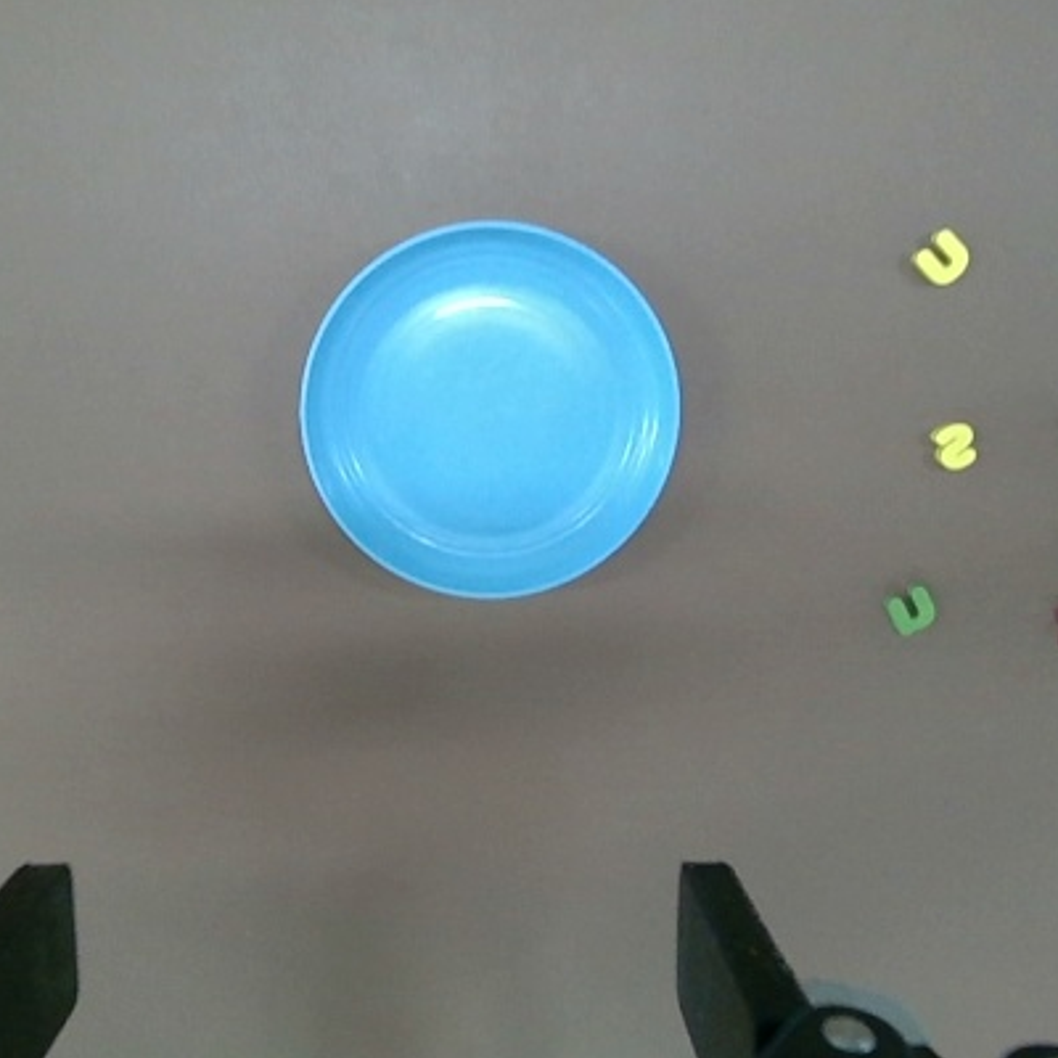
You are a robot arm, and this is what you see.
Query: What would you say the width of the blue plate at (493, 374) is?
Result: 19.7 centimetres
Query: Compute the depth of the blue plate at (493, 374) in camera coordinates.
Result: 55.1 centimetres
